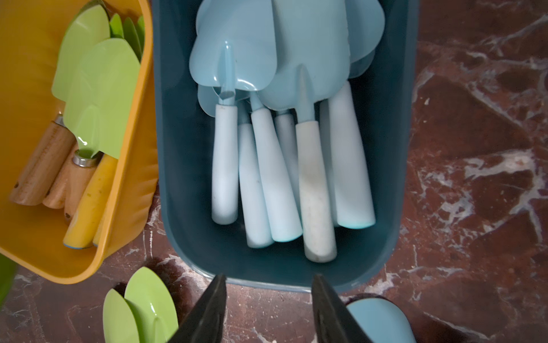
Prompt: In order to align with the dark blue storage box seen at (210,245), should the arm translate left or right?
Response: left

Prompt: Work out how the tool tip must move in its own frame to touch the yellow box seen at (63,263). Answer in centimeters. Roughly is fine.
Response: left 20 cm, down 7 cm and forward 6 cm

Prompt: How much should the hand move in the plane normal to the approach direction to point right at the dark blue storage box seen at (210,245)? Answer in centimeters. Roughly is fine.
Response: left 5 cm and down 4 cm

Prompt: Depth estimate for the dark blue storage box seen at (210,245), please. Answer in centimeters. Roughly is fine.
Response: 16 cm

